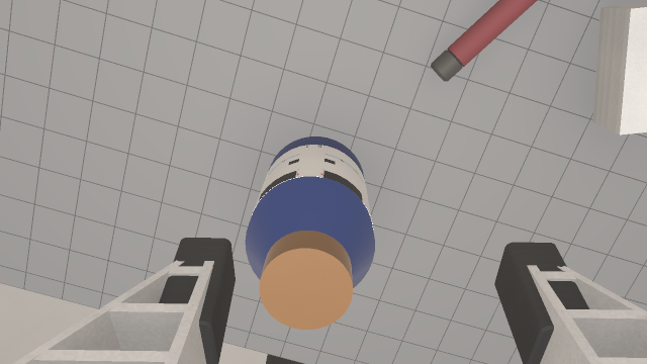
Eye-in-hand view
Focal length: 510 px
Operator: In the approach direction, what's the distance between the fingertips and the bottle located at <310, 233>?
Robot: ~4.5 centimetres.
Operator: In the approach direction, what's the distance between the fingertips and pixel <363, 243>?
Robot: ~5.4 centimetres.
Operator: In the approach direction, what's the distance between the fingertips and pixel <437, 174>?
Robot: ~12.8 centimetres.
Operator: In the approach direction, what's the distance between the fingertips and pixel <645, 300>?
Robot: ~10.8 centimetres.
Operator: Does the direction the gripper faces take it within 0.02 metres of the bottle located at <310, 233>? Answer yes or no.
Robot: No.
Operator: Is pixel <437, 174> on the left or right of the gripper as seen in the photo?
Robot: Right.
